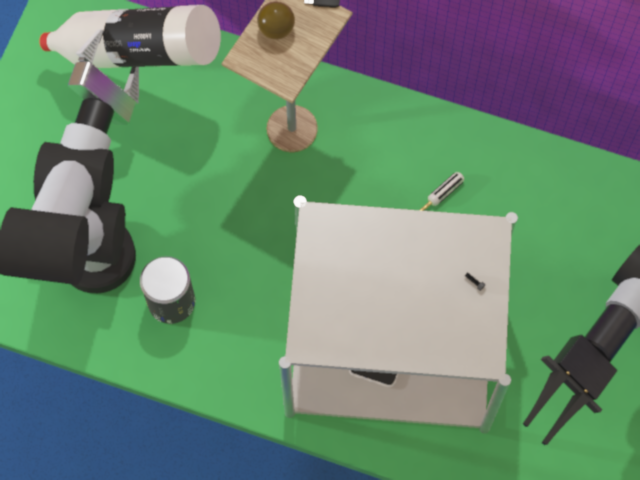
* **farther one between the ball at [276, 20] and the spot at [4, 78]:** The spot at [4, 78].
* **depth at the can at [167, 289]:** 2.23 metres.
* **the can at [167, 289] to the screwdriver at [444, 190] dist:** 0.47 metres.
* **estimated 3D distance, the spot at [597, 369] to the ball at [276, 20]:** 0.65 metres.
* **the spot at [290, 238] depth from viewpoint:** 2.37 metres.
